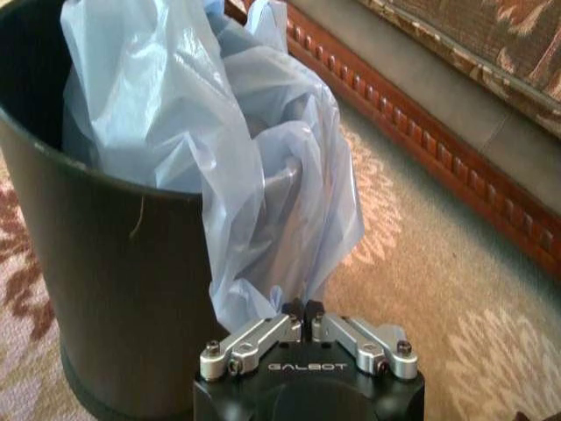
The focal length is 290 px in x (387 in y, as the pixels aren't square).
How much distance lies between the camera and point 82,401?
286 mm

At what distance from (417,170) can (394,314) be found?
44.7cm

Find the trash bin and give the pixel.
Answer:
(104, 290)

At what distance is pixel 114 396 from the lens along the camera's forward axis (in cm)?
26.1

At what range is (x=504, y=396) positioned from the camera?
483 mm

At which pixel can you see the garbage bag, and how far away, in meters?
(220, 139), 0.163 meters

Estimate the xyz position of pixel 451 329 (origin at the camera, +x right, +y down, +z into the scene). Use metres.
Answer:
(0.316, 0.161, 0.530)

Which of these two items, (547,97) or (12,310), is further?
(547,97)

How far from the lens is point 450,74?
1.971ft

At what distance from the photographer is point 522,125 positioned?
553mm

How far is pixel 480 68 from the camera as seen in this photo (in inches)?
19.81

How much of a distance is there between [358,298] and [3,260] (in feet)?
1.646

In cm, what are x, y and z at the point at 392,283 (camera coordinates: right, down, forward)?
(21.1, 9.9, 54.8)

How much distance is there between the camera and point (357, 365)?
0.121 metres

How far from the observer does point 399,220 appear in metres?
0.668

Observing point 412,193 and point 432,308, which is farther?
point 412,193

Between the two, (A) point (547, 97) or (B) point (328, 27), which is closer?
(A) point (547, 97)

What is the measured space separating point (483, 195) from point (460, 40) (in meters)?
0.262

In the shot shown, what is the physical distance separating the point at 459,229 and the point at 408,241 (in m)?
0.197
